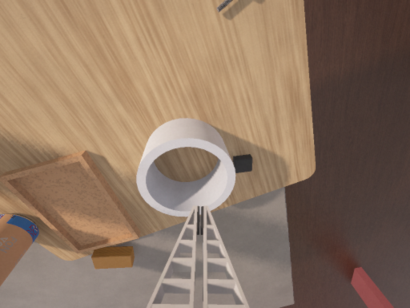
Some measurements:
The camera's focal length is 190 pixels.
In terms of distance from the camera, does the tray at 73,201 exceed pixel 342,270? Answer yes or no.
no
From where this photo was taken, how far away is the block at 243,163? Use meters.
0.218
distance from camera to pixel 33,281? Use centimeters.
30.8
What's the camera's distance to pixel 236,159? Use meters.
0.217
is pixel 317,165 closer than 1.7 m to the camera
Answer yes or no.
yes
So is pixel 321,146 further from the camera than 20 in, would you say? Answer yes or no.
yes
